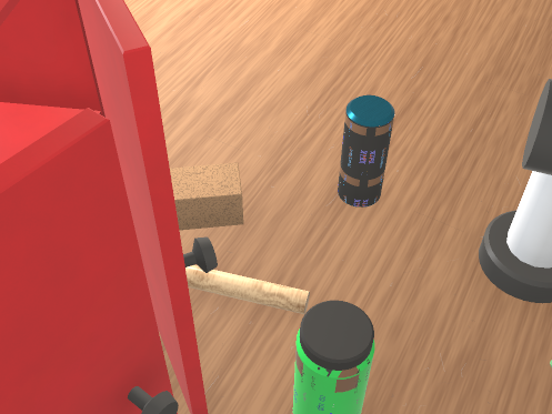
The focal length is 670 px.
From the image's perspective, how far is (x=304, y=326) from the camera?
520mm

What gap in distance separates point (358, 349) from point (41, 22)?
32.7 cm

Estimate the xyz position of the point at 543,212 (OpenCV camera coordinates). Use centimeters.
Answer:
(26.1, 0.6, 65.4)

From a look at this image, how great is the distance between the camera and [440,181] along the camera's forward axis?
842 mm

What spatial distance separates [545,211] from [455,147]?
25.1 cm

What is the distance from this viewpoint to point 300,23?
1.094 meters

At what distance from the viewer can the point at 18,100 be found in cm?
50.6

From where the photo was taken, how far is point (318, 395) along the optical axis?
538 millimetres

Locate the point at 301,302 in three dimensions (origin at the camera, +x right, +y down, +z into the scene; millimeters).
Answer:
(26, 99, 686)

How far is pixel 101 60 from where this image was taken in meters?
0.416

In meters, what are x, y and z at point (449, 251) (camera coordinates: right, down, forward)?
(0.198, 0.051, 0.764)

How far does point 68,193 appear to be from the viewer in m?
0.288

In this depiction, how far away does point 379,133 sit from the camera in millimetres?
723

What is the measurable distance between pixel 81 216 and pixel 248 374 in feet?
1.286

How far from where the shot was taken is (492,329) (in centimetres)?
69.2
